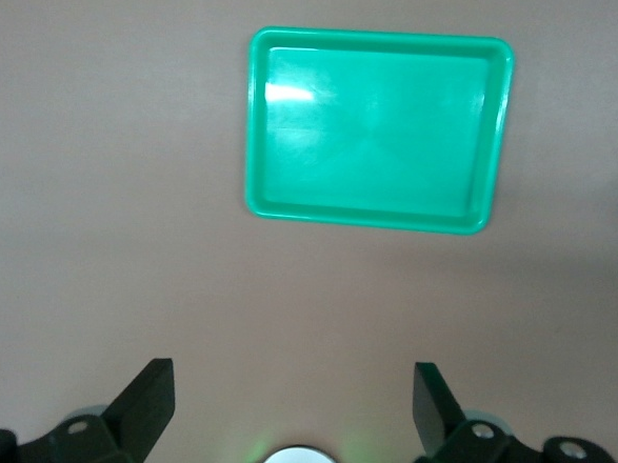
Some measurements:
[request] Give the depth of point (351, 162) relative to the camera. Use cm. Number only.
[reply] 57.4
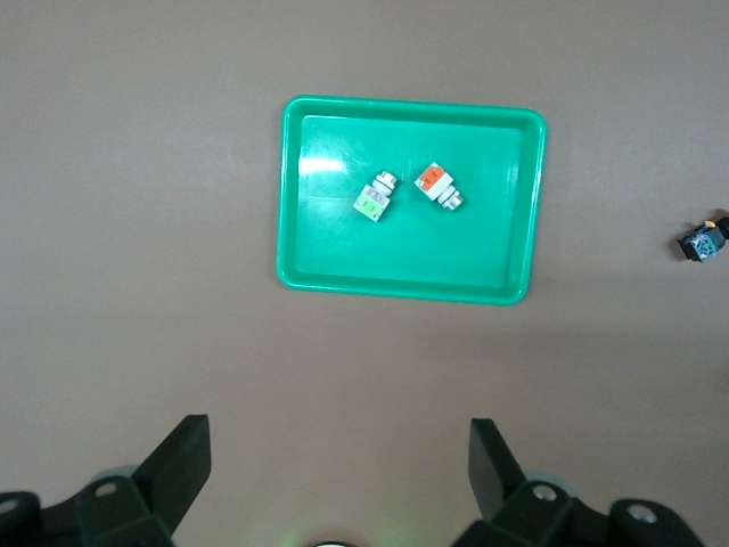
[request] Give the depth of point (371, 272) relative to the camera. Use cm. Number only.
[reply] 61.4
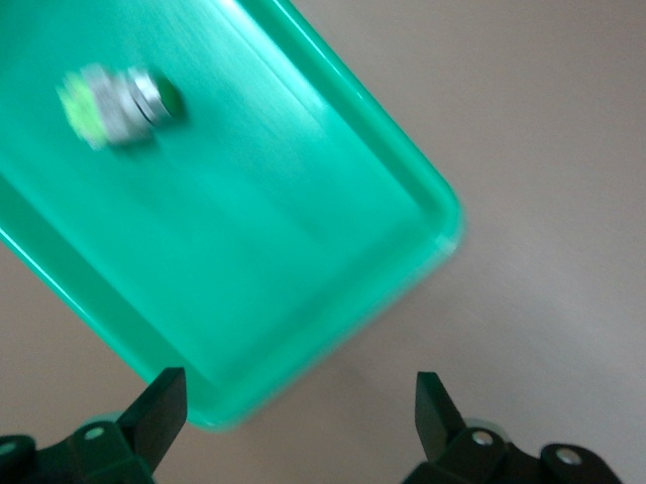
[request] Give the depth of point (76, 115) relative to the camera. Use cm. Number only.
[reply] 24.1
